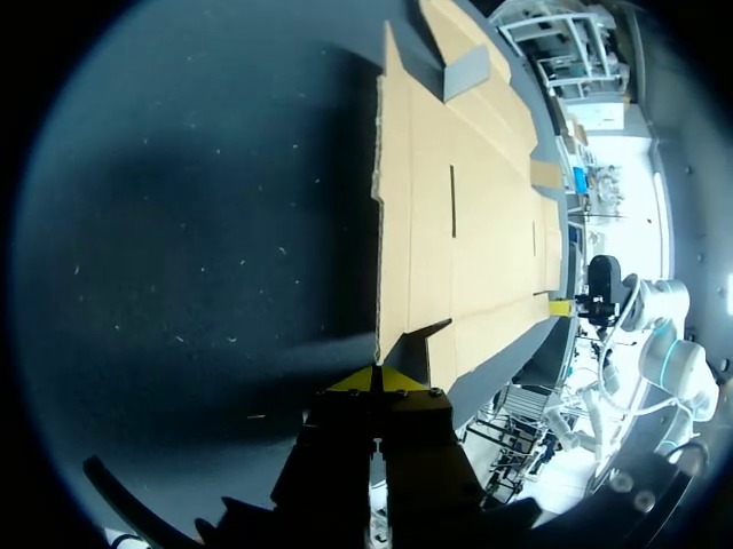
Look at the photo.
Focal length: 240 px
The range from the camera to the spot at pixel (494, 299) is 17.2 cm.
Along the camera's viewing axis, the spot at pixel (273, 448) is 7.2 cm out.
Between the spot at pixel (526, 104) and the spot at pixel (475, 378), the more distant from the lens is the spot at pixel (526, 104).
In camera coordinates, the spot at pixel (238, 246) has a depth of 6.3 cm.
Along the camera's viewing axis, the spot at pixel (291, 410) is 7.7 cm out.
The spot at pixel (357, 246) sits 9.1 cm from the camera.
